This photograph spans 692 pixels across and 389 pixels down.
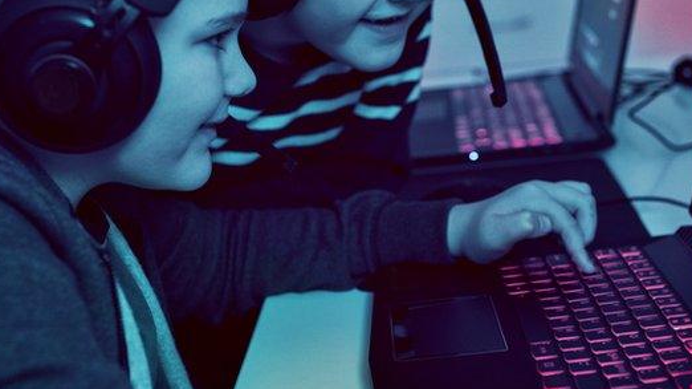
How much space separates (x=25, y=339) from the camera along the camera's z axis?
53 cm

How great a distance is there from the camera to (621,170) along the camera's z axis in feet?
3.80

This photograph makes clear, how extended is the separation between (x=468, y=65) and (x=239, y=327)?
1.74 meters

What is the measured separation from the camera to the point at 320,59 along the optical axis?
46.7 inches

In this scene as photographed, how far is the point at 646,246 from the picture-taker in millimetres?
876

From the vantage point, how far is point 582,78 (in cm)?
146

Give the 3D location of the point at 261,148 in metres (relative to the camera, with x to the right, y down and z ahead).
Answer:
(-0.09, -0.05, 1.16)

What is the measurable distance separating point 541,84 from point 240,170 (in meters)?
0.57

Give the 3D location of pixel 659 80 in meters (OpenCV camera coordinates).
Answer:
(0.45, -0.16, 1.52)

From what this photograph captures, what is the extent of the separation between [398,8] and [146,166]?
37 cm

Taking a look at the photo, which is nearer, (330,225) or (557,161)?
(330,225)

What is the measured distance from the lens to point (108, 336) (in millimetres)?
708

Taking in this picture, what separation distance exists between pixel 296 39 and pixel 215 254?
0.92 feet

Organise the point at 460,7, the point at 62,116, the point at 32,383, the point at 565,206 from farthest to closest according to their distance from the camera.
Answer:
1. the point at 460,7
2. the point at 565,206
3. the point at 62,116
4. the point at 32,383

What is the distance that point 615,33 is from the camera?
1.27 m

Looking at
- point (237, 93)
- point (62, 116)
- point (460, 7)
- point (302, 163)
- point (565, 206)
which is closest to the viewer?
point (62, 116)

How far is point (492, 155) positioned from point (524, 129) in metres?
0.10

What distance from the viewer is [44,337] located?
0.54m

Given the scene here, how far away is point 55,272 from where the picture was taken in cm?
58

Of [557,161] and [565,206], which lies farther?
[557,161]

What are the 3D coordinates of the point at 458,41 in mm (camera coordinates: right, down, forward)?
(284, -387, 2665)

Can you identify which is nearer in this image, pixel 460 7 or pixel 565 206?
pixel 565 206

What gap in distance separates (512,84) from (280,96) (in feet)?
1.68
